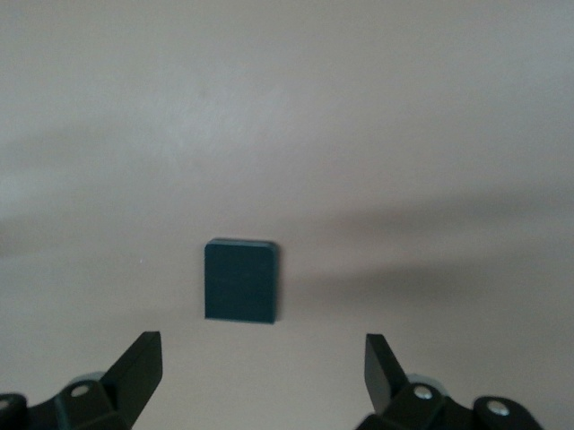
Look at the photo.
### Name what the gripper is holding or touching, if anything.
Nothing

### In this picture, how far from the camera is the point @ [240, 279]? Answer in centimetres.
34.3 cm

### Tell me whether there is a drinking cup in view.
No, there is no drinking cup in view.

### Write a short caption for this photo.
Dark teal block on pale surface

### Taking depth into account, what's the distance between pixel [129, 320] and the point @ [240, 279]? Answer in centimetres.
14.1 cm

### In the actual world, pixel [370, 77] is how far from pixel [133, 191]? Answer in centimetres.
25.8 cm

